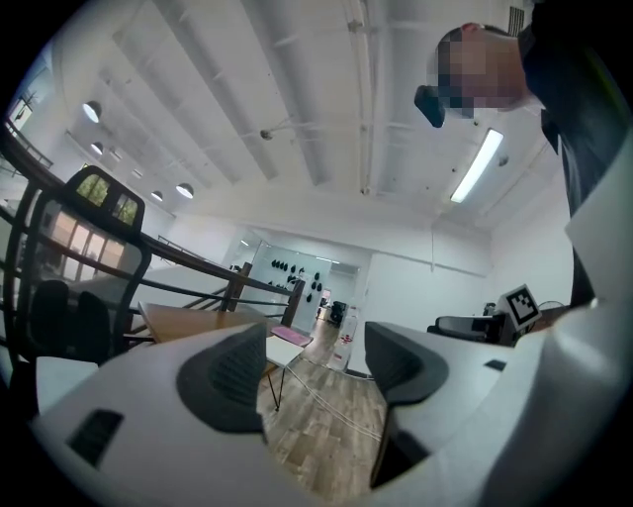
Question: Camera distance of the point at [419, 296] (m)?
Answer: The camera sees the point at [419, 296] at a depth of 2.22 m.

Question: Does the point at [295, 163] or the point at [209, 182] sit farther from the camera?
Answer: Of the point at [295, 163] and the point at [209, 182], the one with the larger depth is the point at [209, 182].

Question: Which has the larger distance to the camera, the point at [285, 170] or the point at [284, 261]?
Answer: Checking the point at [285, 170] against the point at [284, 261], the farther from the camera turns out to be the point at [284, 261].

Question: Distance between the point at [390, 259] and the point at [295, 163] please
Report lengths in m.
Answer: The distance from the point at [390, 259] to the point at [295, 163] is 2.93 m.

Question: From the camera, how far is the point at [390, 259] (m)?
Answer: Along the camera's viewing axis, the point at [390, 259] is 2.56 m out.

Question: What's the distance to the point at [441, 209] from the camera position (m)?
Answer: The point at [441, 209] has a depth from the camera of 2.57 m.

